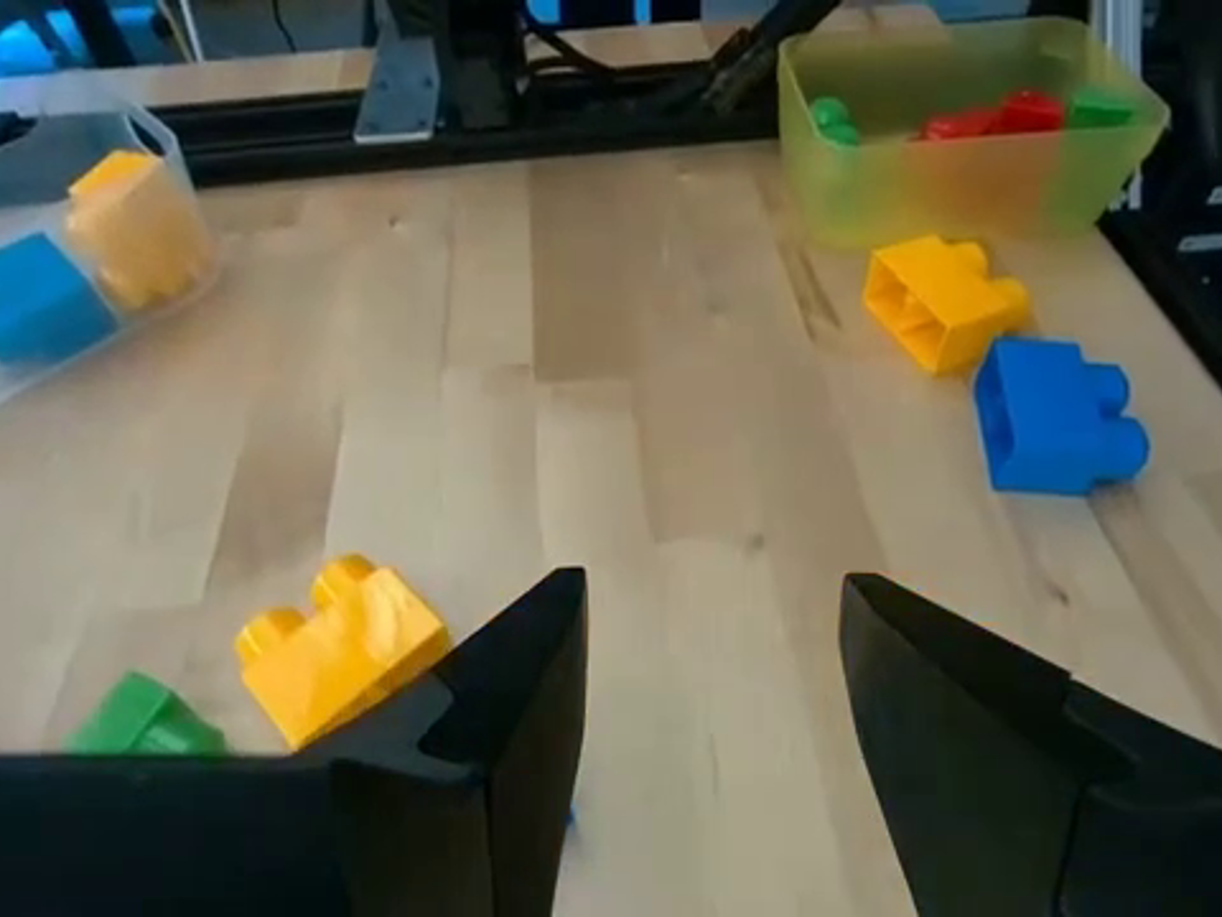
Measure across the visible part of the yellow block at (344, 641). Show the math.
Real span ≈ 6.2 cm
Edges: (261, 702), (413, 591)
Span in pixels = √((413 − 261)² + (702 − 591)²) = 188 px
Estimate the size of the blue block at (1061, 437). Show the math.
Real span ≈ 6.9 cm
Edges: (1061, 342), (1061, 492)
Span in pixels = 492 − 342 = 150 px
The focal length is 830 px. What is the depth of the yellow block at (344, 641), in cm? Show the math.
Depth = focal length × real span ÷ span in pixels = 830 × 6.2 ÷ 188 = 27.4 cm
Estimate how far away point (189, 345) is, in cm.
43.8
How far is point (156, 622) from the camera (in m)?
0.335
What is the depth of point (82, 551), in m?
0.358
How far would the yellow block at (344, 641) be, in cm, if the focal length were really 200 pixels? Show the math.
Depth = focal length × real span ÷ span in pixels = 200 × 6.2 ÷ 188 = 6.6 cm
